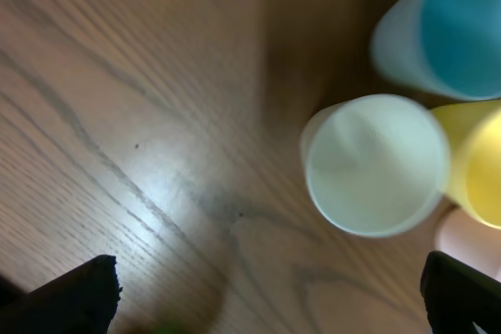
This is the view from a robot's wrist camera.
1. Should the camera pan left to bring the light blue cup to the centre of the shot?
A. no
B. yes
A. no
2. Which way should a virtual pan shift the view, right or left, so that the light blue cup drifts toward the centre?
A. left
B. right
B. right
